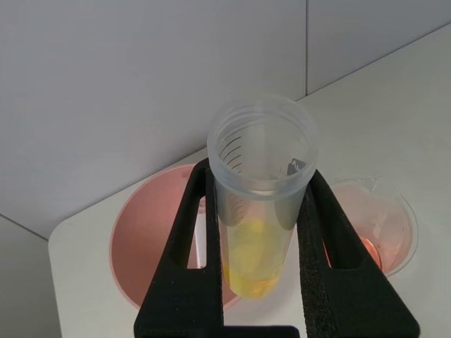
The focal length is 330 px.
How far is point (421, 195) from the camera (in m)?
0.35
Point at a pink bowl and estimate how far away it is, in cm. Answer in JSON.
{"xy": [149, 211], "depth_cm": 34.8}
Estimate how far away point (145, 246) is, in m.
0.34
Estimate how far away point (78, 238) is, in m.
0.41
